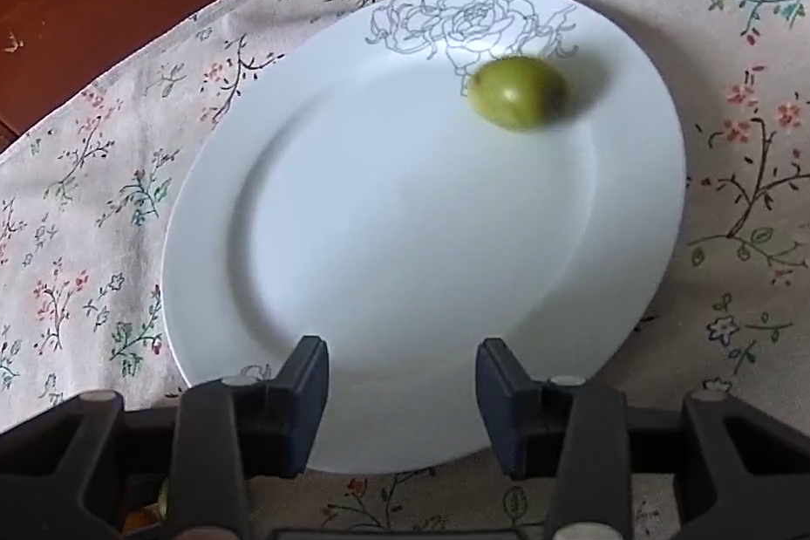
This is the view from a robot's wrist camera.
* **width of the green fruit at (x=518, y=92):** 3.5 centimeters.
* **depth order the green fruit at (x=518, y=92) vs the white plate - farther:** The white plate.
